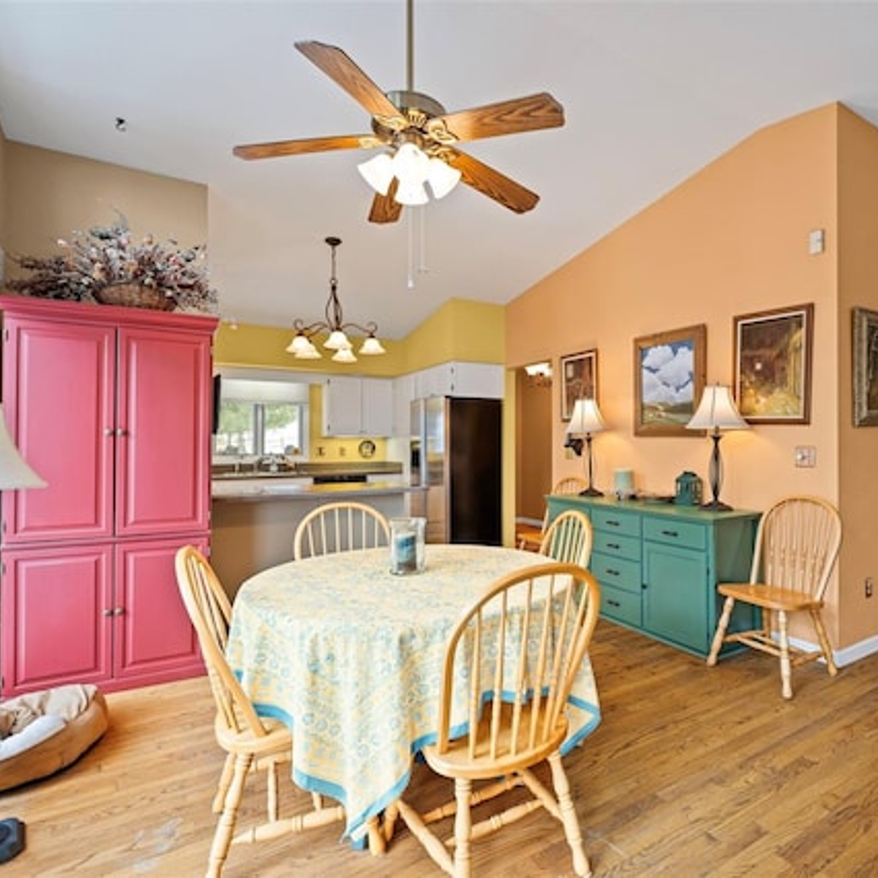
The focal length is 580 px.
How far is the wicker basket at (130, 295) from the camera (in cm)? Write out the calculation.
Opposite edges: (96, 292), (173, 300)
Actual size ≈ 38.6 cm
Apparent size = sqrt((173 - 96)^2 + (300 - 292)^2) = 77 px
Depth = focal length * actual size / apparent size = 580 * 38.6 / 77 = 290.8 cm
